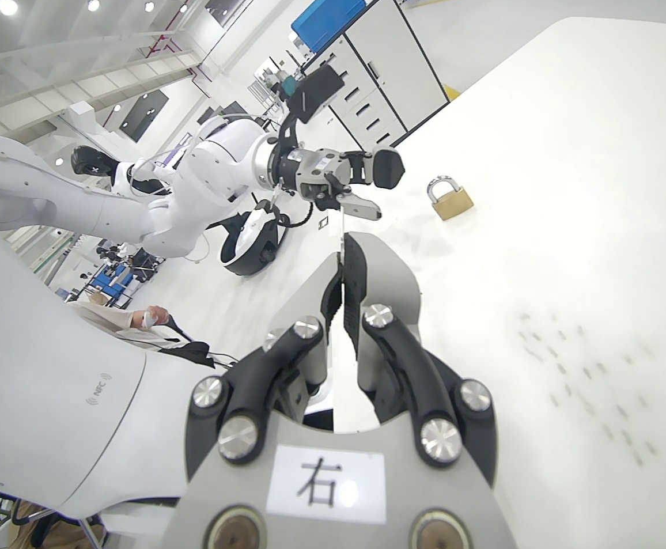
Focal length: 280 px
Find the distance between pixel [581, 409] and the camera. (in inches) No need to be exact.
That's 7 inches.
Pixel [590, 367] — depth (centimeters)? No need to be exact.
I'd say 18 centimeters.
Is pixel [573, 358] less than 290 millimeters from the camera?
yes
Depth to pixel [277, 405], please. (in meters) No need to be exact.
Somewhere near 0.07 meters.
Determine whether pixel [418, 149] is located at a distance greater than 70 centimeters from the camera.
no
